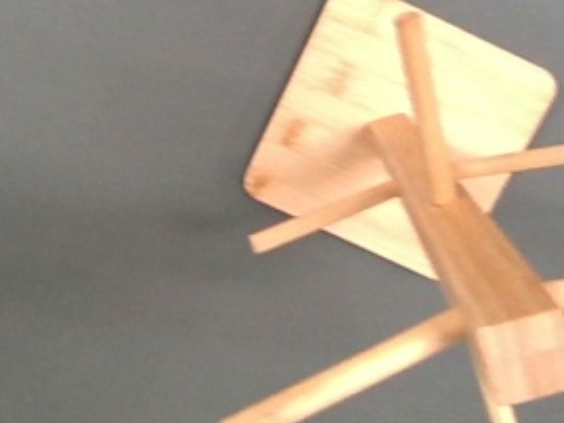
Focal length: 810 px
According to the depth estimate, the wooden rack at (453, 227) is 30.7 centimeters from the camera.
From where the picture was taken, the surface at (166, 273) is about 58.5 centimeters away.
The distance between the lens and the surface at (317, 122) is 54.3 centimeters.
